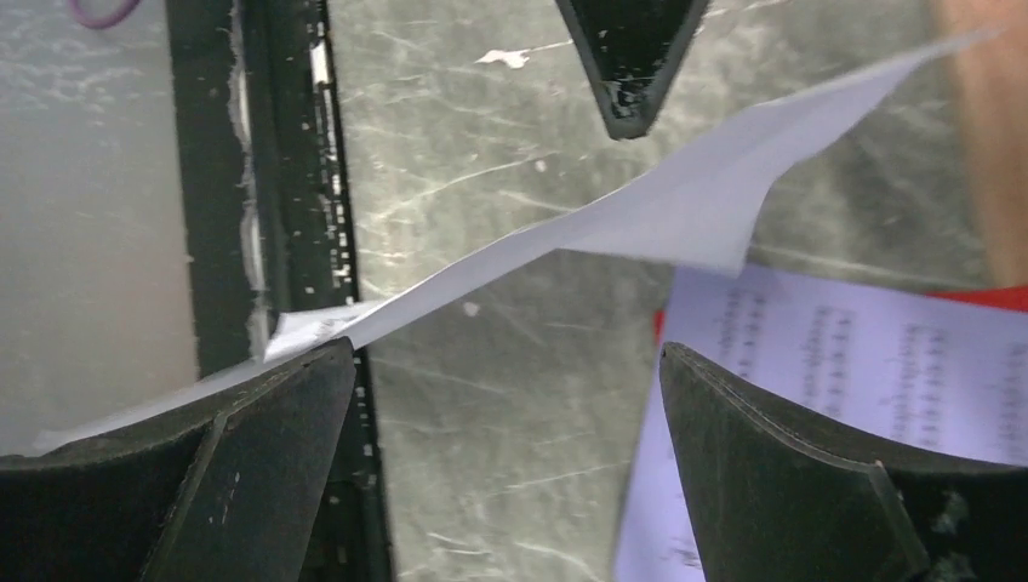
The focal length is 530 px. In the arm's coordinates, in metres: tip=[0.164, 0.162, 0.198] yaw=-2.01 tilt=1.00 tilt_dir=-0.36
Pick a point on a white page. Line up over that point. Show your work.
White page: pixel (915, 375)
Where the gripper would land: (551, 354)
Gap right in the picture ≈ 0.215 m
Gap up in the picture ≈ -0.012 m
Picture right, in the arm's axes = (cos(yaw), sin(yaw)) = (cos(-2.01), sin(-2.01)) = (-0.425, -0.905)
Picture up, in the arm's axes = (-sin(yaw), cos(yaw)) = (0.905, -0.425)
Move = gap right * picture right + gap up * picture up = 0.215 * (-0.425, -0.905) + (-0.012) * (0.905, -0.425) = (-0.102, -0.189) m
Target = tip + move = (0.164, 0.162) + (-0.102, -0.189) = (0.062, -0.027) m
Length of the move = sqrt((-0.102)^2 + (-0.189)^2) = 0.215 m
Lined up already (within 0.02 m)? 0.215 >= 0.02, so no
